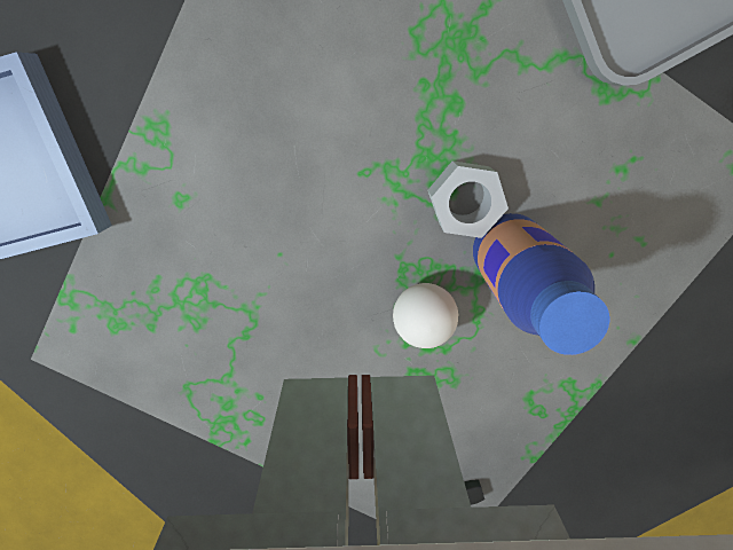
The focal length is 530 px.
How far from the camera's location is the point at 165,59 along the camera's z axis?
28.9 cm

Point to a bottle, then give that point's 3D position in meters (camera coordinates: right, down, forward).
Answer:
(542, 284), at (0.080, 0.004, 0.238)

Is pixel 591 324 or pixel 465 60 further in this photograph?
pixel 465 60

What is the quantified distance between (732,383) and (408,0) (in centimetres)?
33.0

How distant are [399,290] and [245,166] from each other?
0.121m

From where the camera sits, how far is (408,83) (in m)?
0.294

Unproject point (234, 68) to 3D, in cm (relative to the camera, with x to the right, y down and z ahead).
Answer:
(-7.3, -11.5, 29.1)

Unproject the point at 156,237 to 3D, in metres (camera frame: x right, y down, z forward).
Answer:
(-0.130, -0.023, 0.325)

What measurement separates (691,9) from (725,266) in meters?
0.156

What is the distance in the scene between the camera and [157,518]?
1.174 meters

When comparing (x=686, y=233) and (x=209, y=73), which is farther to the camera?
(x=686, y=233)

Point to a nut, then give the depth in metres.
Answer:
(485, 210), 0.307 metres

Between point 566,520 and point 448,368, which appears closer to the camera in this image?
point 448,368

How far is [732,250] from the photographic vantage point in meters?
0.330

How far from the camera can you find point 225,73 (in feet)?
0.959

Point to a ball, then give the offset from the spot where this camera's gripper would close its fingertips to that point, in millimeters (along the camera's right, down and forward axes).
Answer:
(425, 315), offset (35, -2, 194)

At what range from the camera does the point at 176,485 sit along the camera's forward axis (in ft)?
1.282

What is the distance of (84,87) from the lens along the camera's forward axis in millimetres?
294

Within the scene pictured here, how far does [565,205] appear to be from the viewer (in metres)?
0.319

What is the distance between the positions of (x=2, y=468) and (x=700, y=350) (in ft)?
4.312
